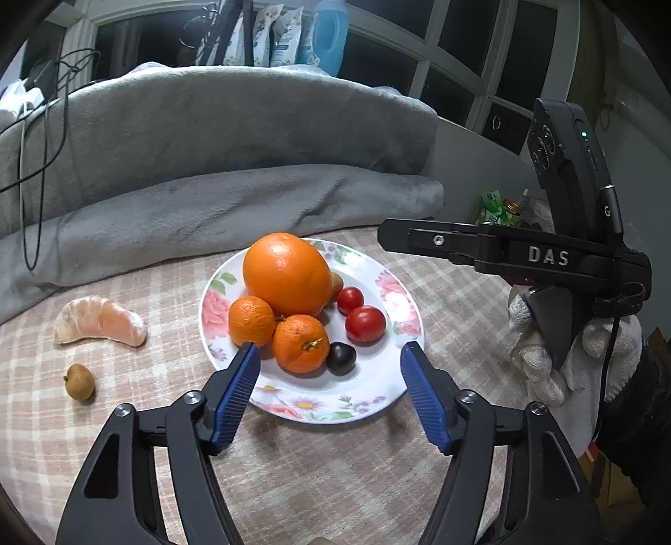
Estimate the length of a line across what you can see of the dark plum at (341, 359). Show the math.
Physical span ≈ 2.6 cm
Endpoints: (336, 376), (346, 343)
Span in pixels = √((346 − 336)² + (376 − 343)²) = 34 px
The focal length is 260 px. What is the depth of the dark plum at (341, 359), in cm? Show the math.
Distance from the camera = focal length × physical span ÷ span in pixels = 260 × 2.6 ÷ 34 = 19.9 cm
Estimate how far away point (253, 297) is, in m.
0.17
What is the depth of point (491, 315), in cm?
28.3
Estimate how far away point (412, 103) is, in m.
0.33
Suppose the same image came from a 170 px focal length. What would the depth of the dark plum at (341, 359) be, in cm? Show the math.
Distance from the camera = focal length × physical span ÷ span in pixels = 170 × 2.6 ÷ 34 = 13.0 cm
